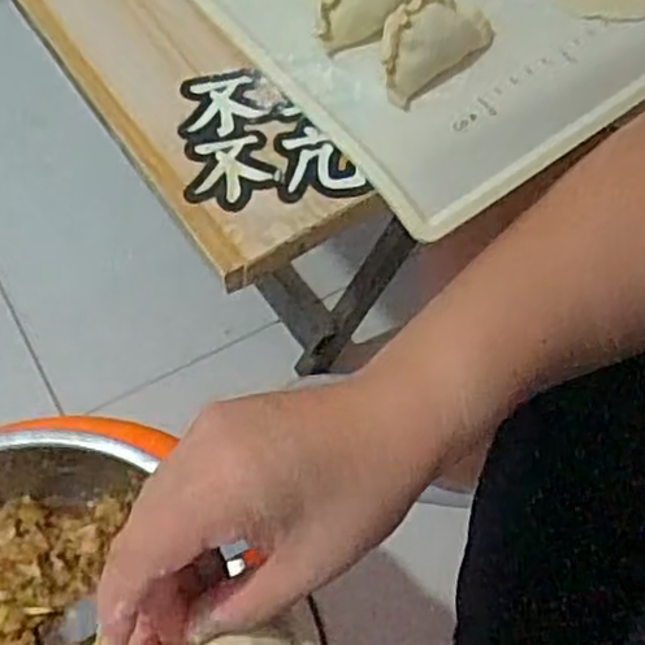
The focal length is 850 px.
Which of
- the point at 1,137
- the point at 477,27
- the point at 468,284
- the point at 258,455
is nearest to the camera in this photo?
the point at 258,455

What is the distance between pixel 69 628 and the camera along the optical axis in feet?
1.432

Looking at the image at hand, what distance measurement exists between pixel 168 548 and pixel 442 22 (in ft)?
0.797

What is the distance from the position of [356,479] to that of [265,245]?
0.102m

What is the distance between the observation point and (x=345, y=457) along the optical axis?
28.2cm

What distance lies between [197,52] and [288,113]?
0.167 ft

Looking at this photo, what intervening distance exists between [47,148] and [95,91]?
27.19 inches

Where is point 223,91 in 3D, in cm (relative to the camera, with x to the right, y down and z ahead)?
(-4.2, -9.8, 36.7)

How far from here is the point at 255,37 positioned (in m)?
0.379

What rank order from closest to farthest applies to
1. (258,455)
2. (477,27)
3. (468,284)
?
1. (258,455)
2. (468,284)
3. (477,27)

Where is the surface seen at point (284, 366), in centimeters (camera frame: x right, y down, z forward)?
(-4.0, 4.6, 88.6)

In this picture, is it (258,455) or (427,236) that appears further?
(427,236)

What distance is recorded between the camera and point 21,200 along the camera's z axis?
1.030 m

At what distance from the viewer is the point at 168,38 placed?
0.381 metres

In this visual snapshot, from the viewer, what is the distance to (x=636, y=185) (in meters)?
0.345

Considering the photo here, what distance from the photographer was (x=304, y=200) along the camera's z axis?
1.109ft

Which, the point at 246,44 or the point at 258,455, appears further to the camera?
the point at 246,44

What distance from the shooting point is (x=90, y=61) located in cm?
37.6

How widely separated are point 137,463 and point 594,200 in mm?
263

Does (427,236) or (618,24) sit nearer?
(427,236)

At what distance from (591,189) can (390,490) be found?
0.510 ft

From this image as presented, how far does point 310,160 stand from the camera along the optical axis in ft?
1.154

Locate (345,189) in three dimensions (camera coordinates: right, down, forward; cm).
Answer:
(0.9, -5.4, 34.4)
